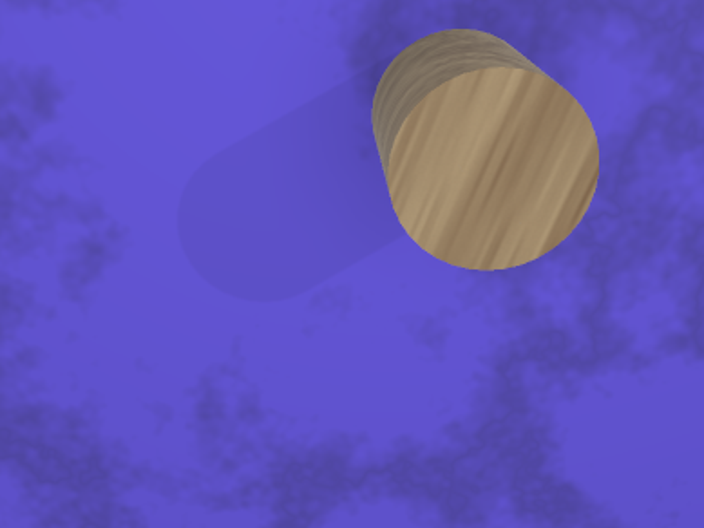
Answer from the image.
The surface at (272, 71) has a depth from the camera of 27.6 cm.
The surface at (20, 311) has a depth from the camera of 30.3 cm.
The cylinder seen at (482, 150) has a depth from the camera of 22.4 cm.
